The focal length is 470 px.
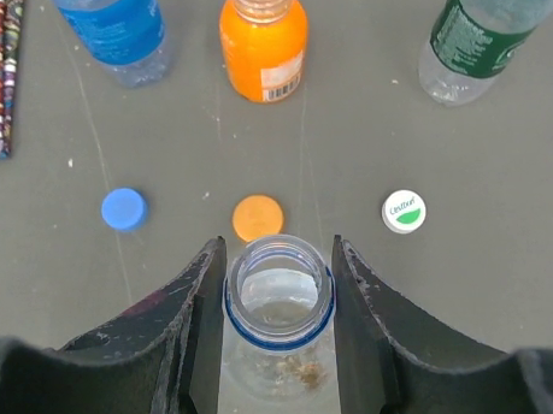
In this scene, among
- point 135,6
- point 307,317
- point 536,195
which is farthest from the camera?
point 536,195

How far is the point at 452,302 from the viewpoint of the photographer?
13.91 inches

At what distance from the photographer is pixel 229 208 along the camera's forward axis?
14.66 inches

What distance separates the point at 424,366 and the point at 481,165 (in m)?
0.363

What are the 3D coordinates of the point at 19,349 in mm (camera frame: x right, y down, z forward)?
(-20, 11, 38)

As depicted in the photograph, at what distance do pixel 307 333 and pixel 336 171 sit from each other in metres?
0.255

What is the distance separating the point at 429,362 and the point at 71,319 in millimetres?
341

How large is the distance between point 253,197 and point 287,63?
0.341ft

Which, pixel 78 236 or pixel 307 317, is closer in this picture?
pixel 307 317

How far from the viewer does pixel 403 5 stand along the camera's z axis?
42.3cm

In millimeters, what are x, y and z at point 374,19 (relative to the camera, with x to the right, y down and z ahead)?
(89, -170, 418)

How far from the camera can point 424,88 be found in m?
0.394

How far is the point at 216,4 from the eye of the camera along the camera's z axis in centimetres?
42.2

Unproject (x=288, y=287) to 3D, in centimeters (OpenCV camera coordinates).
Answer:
(0.4, 2.5, 14.7)

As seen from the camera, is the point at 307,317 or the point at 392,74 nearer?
the point at 307,317

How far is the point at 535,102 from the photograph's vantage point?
1.301 ft

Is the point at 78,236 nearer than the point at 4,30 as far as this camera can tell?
Yes

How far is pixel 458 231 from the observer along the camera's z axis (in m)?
0.367

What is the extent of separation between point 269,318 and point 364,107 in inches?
11.33

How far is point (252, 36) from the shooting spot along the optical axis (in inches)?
12.37

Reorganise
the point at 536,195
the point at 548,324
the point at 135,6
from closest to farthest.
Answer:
1. the point at 135,6
2. the point at 548,324
3. the point at 536,195

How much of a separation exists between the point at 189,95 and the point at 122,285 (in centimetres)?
16.3

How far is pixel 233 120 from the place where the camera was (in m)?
0.392
